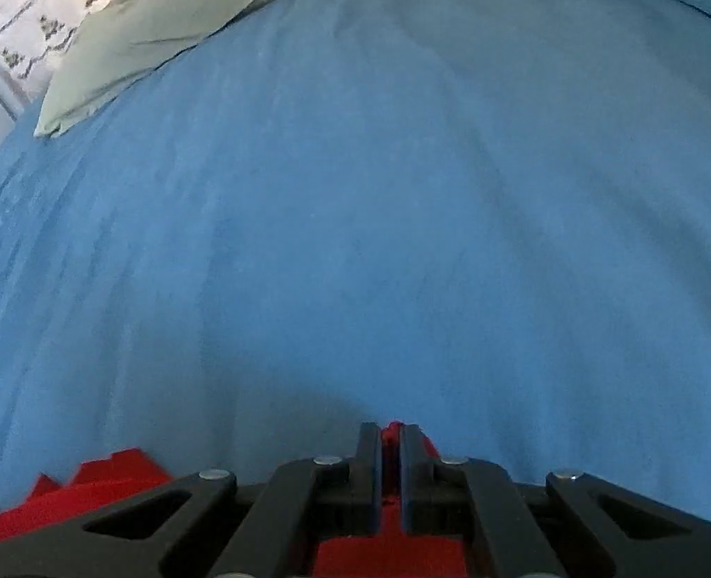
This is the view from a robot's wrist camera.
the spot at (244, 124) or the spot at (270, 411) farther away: the spot at (244, 124)
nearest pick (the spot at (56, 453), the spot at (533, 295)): the spot at (533, 295)
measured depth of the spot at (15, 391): 325 mm
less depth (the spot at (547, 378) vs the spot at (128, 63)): the spot at (547, 378)
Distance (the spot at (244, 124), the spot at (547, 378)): 350 mm
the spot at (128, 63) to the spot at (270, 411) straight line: 714 mm
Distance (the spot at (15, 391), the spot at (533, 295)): 356 mm
